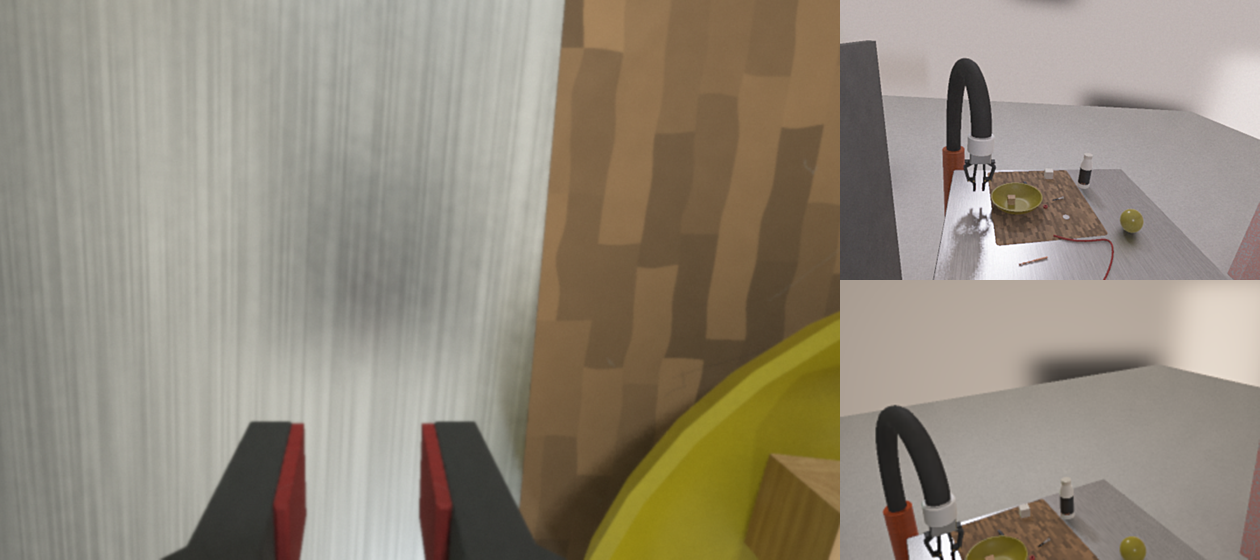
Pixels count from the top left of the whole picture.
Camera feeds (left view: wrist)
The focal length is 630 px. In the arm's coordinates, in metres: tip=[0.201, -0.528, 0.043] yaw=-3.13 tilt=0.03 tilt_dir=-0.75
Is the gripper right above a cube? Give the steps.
Cube: pixel (813, 510)
Spot straight below the gripper: (368, 371)
Error right in the image ≈ 0.087 m
Error up in the image ≈ -0.020 m
Image right, in the arm's axes = (cos(yaw), sin(yaw)) = (cos(-3.13), sin(-3.13)) = (-1.000, -0.012)
Image up, in the arm's axes = (-sin(yaw), cos(yaw)) = (0.012, -1.000)
Move = error right × image right + error up × image up = 0.087 × (-1.000, -0.012) + (-0.020) × (0.012, -1.000) = (-0.087, 0.019) m
Target = tip + move = (0.201, -0.528) + (-0.087, 0.019) = (0.114, -0.509) m
Distance to move = √((-0.087)² + 0.019²) = 0.089 m
Lined up (within 0.02 m)? 0.089 ≥ 0.02, so no
